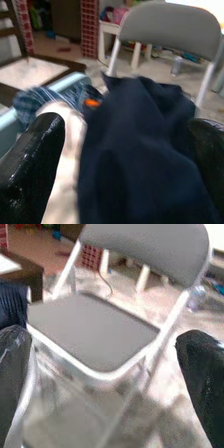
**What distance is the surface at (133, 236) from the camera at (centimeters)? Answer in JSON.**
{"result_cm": 71.9}

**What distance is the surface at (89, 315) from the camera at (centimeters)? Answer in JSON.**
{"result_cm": 76.7}

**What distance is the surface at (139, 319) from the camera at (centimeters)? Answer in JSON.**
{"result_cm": 82.3}

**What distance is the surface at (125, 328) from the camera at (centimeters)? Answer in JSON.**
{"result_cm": 75.0}

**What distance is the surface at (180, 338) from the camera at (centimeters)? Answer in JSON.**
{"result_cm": 10.5}

